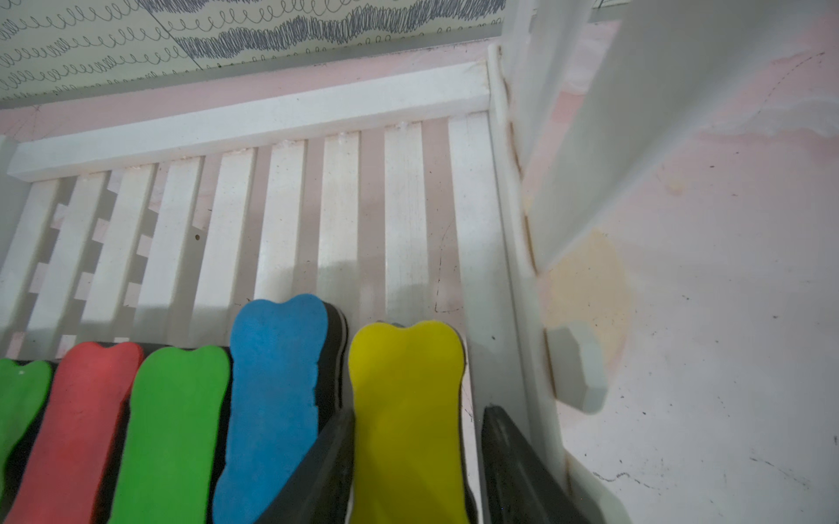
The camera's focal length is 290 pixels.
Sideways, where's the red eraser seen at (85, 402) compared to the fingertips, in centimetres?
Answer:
Left: 12.4 centimetres
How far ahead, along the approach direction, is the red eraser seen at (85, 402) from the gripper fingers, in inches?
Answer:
Approx. 0.5 inches
